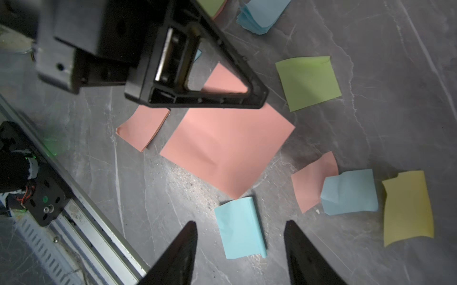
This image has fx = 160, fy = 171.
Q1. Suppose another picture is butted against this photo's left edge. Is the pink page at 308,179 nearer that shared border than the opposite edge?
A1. No

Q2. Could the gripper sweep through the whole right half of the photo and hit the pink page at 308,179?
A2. Yes

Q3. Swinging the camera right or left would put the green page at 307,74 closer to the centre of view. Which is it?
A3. Right

